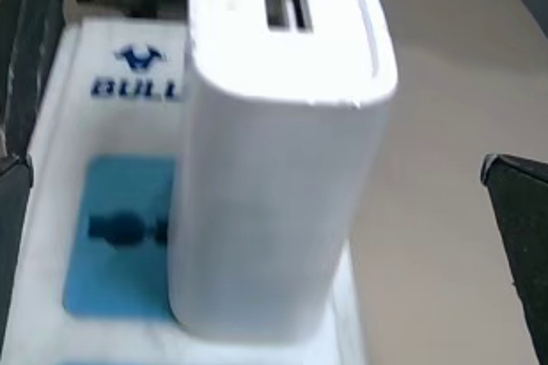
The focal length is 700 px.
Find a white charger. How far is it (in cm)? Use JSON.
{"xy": [289, 54], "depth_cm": 8.6}
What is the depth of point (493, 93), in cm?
20.6
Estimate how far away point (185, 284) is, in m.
0.103
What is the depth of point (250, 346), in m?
0.108
